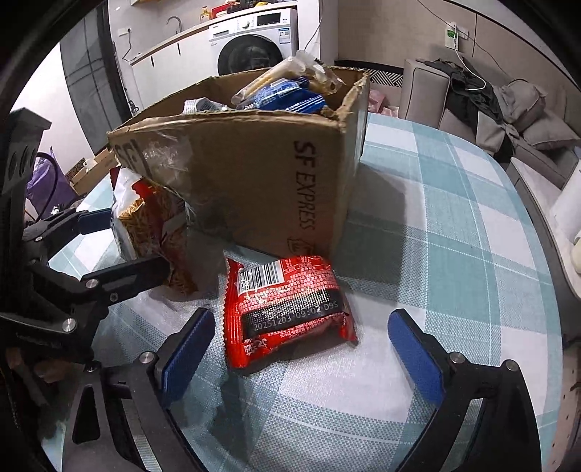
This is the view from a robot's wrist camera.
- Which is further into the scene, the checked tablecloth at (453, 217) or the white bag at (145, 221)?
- the checked tablecloth
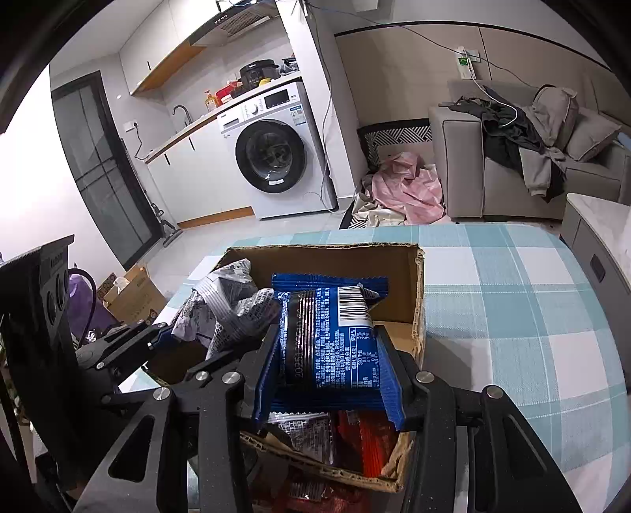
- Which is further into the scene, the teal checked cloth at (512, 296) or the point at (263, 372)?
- the teal checked cloth at (512, 296)
